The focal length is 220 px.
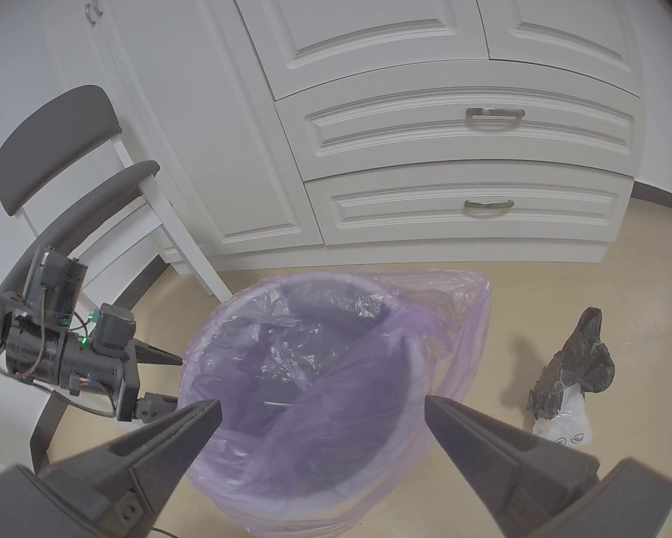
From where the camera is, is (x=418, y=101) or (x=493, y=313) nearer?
(x=418, y=101)

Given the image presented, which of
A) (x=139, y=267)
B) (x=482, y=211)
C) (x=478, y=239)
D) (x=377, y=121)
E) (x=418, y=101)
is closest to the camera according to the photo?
(x=418, y=101)

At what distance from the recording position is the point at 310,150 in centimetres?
43.5

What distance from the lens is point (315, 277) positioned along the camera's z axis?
0.795 feet

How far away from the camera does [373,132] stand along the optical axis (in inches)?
15.23

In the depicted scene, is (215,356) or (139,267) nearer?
(215,356)

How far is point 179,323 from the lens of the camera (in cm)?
63.7

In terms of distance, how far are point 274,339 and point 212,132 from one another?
504mm

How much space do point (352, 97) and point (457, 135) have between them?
0.200 m

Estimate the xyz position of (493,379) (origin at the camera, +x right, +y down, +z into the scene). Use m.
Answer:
(0.278, 0.183, 0.311)

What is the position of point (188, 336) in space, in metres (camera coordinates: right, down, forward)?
(-0.462, 0.204, 0.581)

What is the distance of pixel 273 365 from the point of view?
244 mm

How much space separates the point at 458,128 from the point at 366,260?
38.4 centimetres

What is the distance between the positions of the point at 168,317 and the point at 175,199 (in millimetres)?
431

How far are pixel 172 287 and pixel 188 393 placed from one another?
2.968 ft

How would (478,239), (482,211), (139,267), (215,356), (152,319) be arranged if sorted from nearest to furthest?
(215,356) < (482,211) < (478,239) < (152,319) < (139,267)

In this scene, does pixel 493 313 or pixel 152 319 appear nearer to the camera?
pixel 493 313

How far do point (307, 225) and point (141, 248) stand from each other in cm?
96.7

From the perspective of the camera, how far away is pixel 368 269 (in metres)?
0.610

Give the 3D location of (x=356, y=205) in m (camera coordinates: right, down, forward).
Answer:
(0.047, -0.145, 0.505)

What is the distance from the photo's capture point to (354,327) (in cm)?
24.4

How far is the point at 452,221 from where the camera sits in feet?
1.542

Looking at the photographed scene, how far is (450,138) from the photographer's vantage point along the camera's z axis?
0.357 meters
